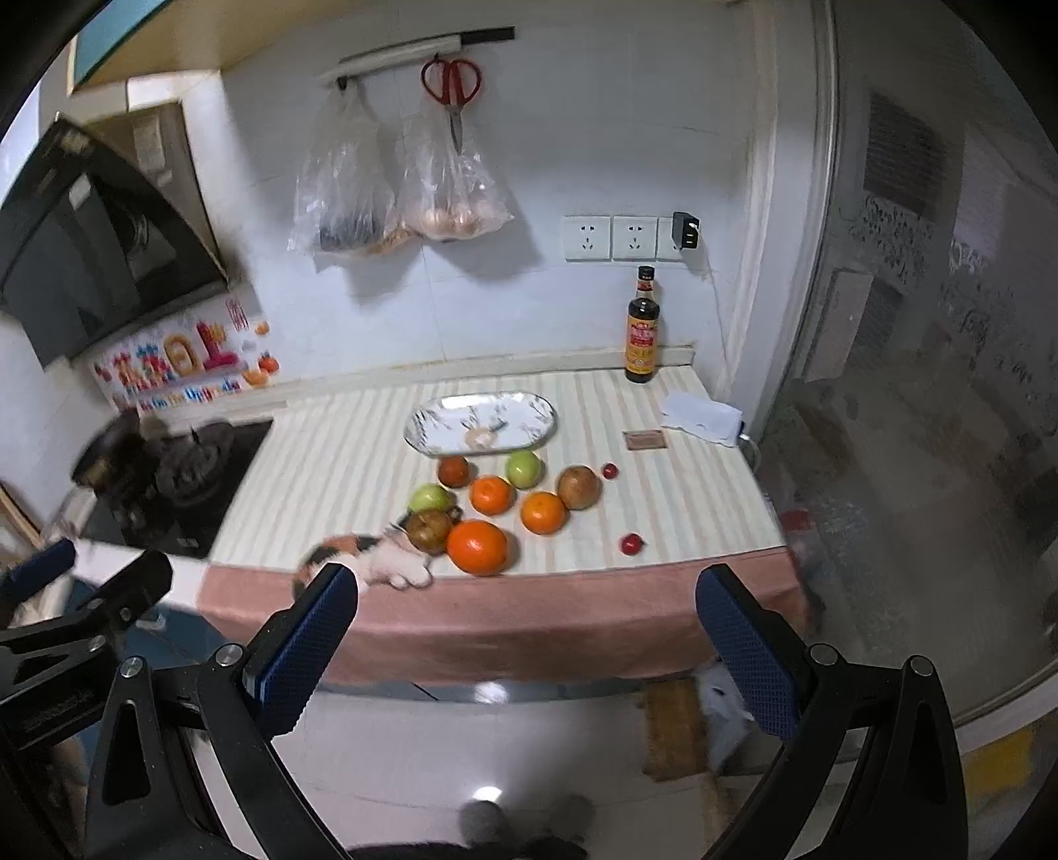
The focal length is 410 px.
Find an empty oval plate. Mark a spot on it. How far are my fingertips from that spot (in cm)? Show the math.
Where the fingertips would meet: at (530, 561), depth ≈ 12.9 cm
Empty oval plate: at (424, 423), depth ≈ 76.5 cm
Forward = object depth − fingertip depth = 76.5 − 12.9 = 63.6 cm
Right of the fingertips ≈ -19.8 cm
Down from the fingertips ≈ -8.5 cm
Straight-line distance = √(forward² + right² + down²) = √(63.6² + (-19.8)² + (-8.5)²) = 67.2 cm
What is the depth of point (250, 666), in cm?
6.2
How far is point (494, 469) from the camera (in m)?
0.684
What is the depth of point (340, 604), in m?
0.098
